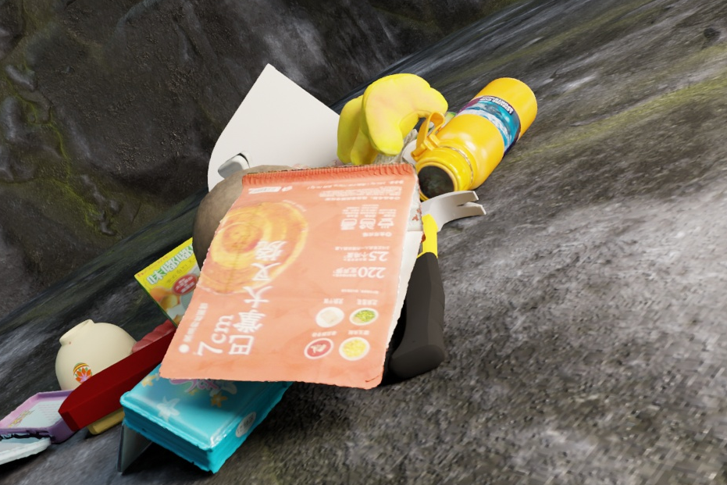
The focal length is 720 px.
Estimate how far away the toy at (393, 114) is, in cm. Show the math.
Edges: (338, 159), (427, 82)
Physical span parallel to the image plane ≈ 15.4 cm
Span in the image = √((427 − 338)² + (159 − 82)²) = 118 px
Distance from the camera = focal length × physical span ÷ span in the image = 720 × 15.4 ÷ 118 = 94.0 cm
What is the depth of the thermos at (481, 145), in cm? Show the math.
Edges: (417, 173), (537, 104)
Physical span parallel to the image plane ≈ 16.2 cm
Span in the image = √((537 − 417)² + (173 − 104)²) = 138 px
Distance from the camera = focal length × physical span ÷ span in the image = 720 × 16.2 ÷ 138 = 84.5 cm
